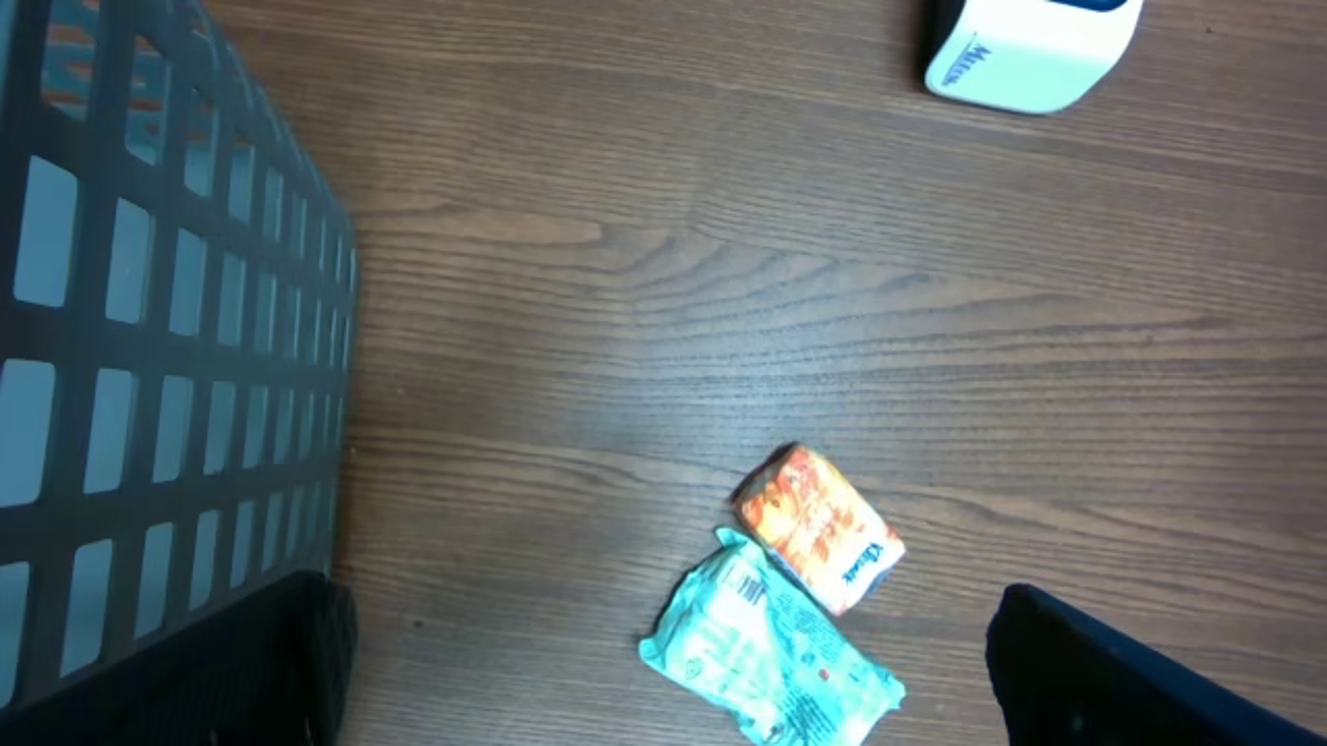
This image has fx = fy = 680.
How far is the small orange packet at [817, 527] away from the teal packet at [749, 645]? Answer in a sentence.
My estimate is 0.068 m.
